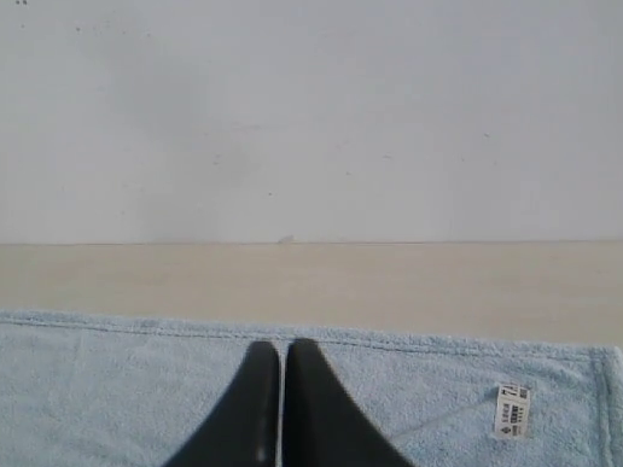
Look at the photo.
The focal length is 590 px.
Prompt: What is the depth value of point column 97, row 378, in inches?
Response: ~20.5 inches

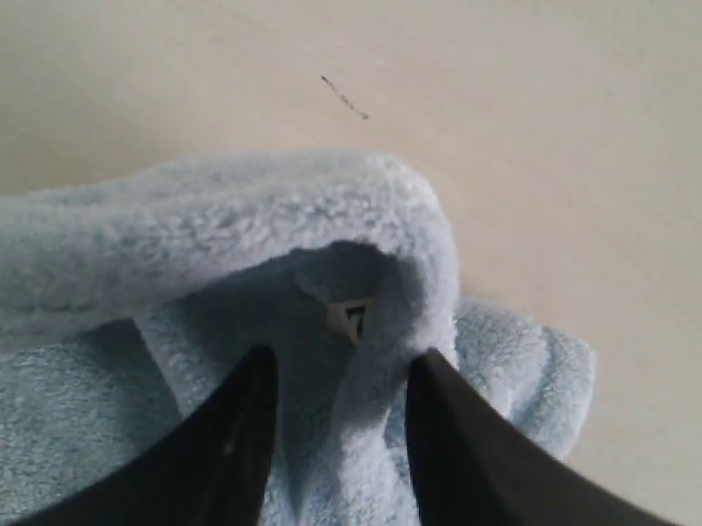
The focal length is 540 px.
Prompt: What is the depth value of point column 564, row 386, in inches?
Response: ~6.9 inches

